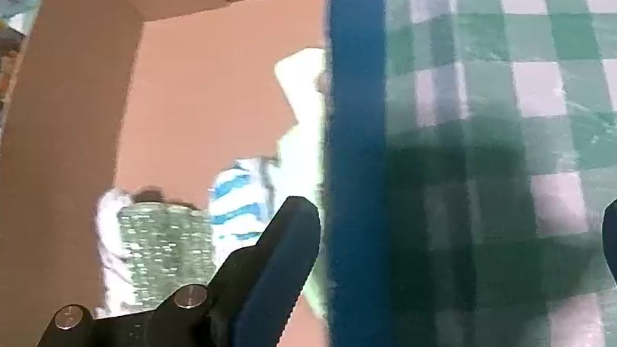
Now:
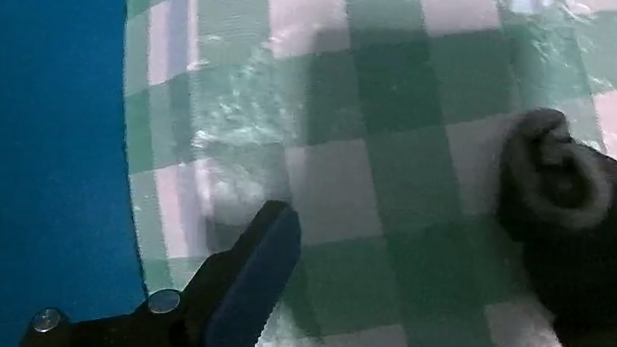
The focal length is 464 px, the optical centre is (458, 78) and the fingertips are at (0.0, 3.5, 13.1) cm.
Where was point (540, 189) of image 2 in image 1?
out of view
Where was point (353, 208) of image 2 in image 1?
[570, 214]
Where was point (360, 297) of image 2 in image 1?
[569, 274]
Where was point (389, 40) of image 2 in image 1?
[590, 110]
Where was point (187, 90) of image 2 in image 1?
[460, 132]
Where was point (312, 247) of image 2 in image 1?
[545, 239]
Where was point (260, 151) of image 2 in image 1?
[514, 177]
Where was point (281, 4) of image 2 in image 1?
[522, 81]
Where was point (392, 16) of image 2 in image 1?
[592, 95]
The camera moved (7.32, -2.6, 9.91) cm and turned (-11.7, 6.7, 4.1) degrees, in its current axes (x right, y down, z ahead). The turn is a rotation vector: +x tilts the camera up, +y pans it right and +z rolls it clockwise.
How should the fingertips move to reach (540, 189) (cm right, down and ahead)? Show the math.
Same point in image 1: out of view, so can't triangulate
Estimated depth ≈ 13.6 cm
Right of the camera ≈ 2.5 cm
Down from the camera ≈ 3.4 cm
Offset = (right, down, depth) − fingertips = (2.5, 3.4, 13.6) − (0.0, 3.5, 13.1) = (2.5, -0.1, 0.5) cm
Between the fingers? maybe
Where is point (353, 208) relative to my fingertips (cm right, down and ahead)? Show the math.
Same point in image 1: (570, 214)
Lens distortion: too large to triangulate
Estimated depth ≈ 15.7 cm
Right of the camera ≈ -3.7 cm
Down from the camera ≈ 4.6 cm
Offset = (right, down, depth) − fingertips = (-3.7, 4.6, 15.7) − (0.0, 3.5, 13.1) = (-3.7, 1.1, 2.6) cm
Between the fingers? no
